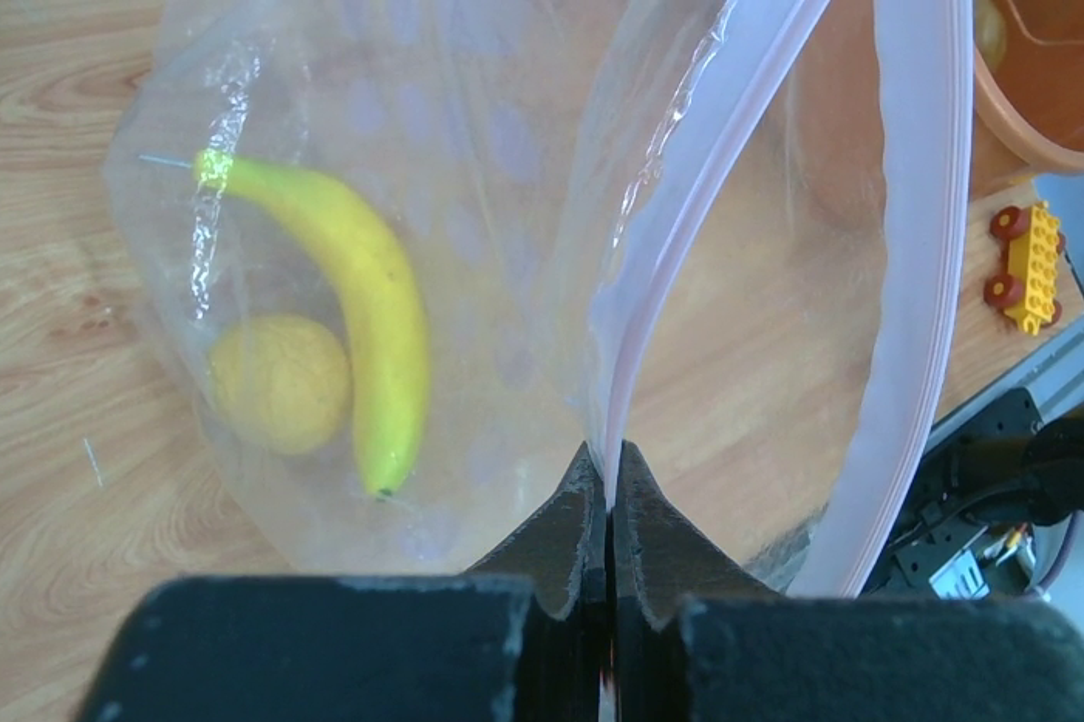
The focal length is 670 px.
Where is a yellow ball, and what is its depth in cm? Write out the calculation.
Pixel: (279, 382)
Edges: (279, 314), (279, 453)
Size in pixels = 453 - 314 = 139 px
Actual size ~ 7.1 cm
Depth = focal length * actual size / size in pixels = 670 * 7.1 / 139 = 34.2 cm
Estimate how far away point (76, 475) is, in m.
0.288
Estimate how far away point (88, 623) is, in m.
0.283
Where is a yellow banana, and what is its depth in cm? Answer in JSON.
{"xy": [359, 296], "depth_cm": 35.2}
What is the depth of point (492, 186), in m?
0.409
